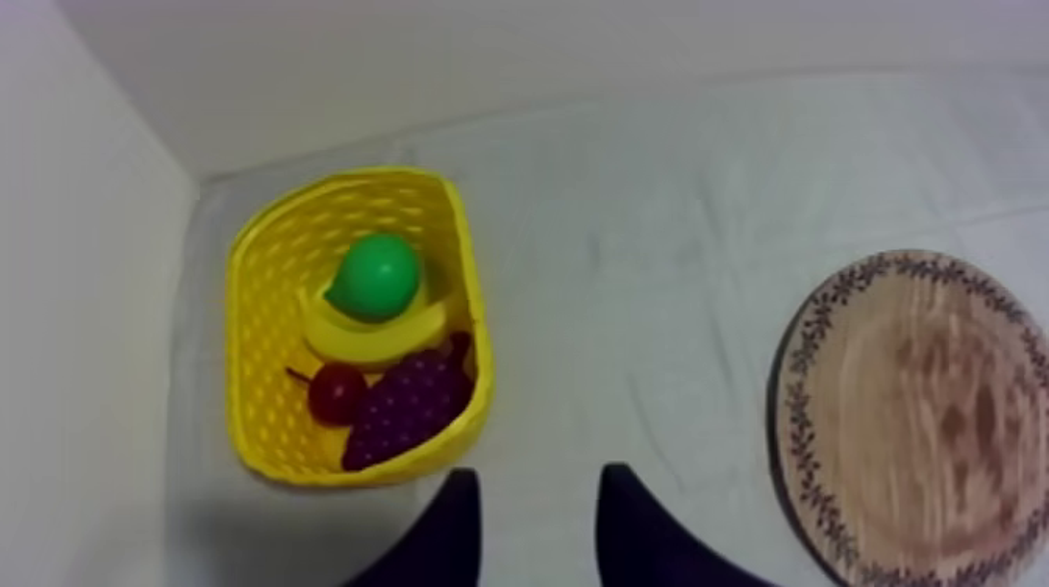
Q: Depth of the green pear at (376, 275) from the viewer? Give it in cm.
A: 46.1
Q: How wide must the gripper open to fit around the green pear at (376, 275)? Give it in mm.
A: 65
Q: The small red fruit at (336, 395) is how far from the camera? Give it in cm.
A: 44.5
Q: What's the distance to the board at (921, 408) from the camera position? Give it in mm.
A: 421
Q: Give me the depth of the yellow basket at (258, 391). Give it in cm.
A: 41.0
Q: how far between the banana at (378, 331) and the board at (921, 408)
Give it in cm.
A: 45.5
